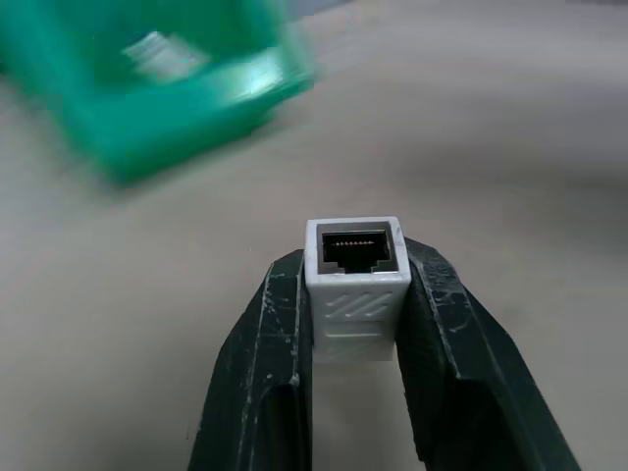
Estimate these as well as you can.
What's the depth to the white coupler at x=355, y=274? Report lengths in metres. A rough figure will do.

Roughly 0.08 m

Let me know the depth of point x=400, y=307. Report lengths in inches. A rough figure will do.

Roughly 3 in

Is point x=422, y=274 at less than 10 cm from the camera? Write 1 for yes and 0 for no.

1

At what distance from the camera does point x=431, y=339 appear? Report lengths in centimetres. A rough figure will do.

Roughly 6 cm

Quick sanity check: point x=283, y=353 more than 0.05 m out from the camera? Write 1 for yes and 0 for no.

1

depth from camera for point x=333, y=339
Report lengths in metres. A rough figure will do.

Roughly 0.09 m

